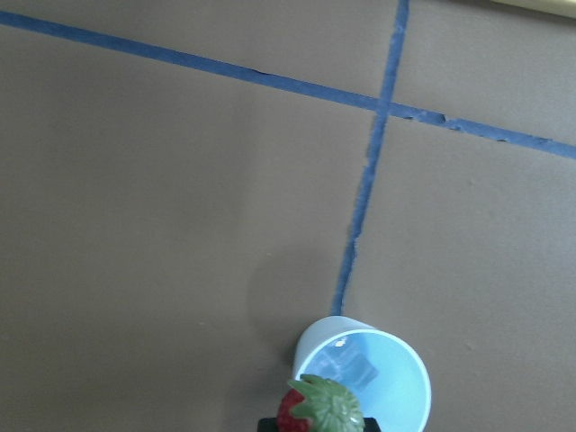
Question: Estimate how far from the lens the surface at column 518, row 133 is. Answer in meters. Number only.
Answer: 0.33

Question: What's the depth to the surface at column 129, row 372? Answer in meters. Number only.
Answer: 0.30

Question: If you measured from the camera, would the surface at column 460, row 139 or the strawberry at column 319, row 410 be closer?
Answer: strawberry at column 319, row 410

